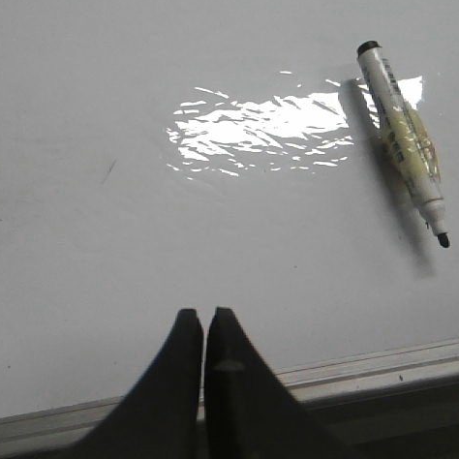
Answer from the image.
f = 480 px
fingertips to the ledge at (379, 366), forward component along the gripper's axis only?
roughly 9.5cm
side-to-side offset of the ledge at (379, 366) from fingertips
8.7cm to the right
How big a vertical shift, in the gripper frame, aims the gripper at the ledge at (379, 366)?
8.4cm down
